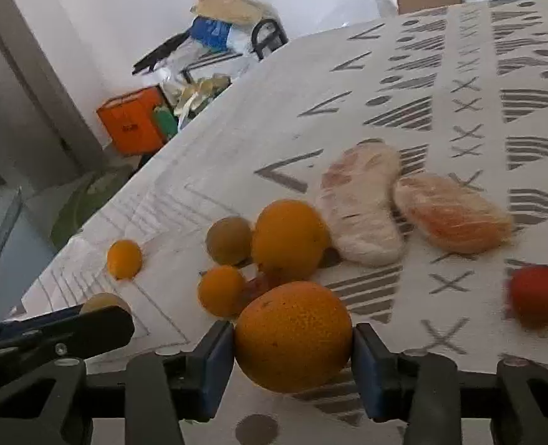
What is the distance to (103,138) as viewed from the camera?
270.2 centimetres

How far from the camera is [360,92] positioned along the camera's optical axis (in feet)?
1.16

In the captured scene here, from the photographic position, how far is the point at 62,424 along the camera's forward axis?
0.220 feet

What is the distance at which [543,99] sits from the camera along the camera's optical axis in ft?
0.81

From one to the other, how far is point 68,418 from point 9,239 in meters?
1.61

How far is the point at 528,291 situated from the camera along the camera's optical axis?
14.5 cm

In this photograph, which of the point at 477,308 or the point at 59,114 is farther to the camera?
the point at 59,114

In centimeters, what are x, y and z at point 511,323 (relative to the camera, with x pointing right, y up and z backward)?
(9.0, -3.8, -15.8)

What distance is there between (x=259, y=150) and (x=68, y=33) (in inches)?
100.69

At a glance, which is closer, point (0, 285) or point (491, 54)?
point (491, 54)

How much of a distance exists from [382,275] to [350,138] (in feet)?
0.42

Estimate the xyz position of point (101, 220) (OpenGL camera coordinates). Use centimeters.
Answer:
(-14.4, 0.2, -37.0)

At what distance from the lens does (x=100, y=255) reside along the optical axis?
0.33 m

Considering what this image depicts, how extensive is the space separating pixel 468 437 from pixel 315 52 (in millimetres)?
447

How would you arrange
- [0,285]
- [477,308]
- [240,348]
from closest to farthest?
[240,348]
[477,308]
[0,285]

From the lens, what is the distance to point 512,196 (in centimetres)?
20.6

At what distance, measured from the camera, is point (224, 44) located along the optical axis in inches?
69.38

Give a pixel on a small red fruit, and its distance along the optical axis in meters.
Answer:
(538, 295), 0.143 meters
